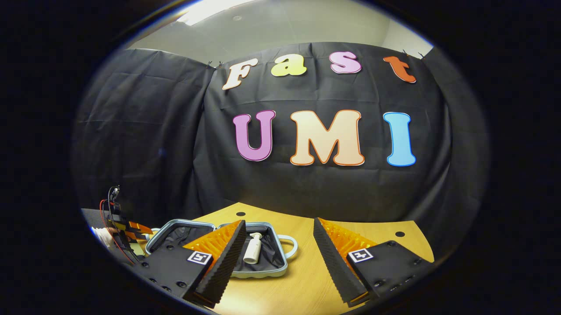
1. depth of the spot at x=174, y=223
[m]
approximately 0.432 m
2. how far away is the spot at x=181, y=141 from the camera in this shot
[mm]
approximately 881 mm
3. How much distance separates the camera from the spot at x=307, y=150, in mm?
approximately 689 mm
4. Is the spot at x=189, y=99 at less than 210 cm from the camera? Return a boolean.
true
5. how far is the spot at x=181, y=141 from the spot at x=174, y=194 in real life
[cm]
approximately 47.2 cm
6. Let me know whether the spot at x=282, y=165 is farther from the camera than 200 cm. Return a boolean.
false
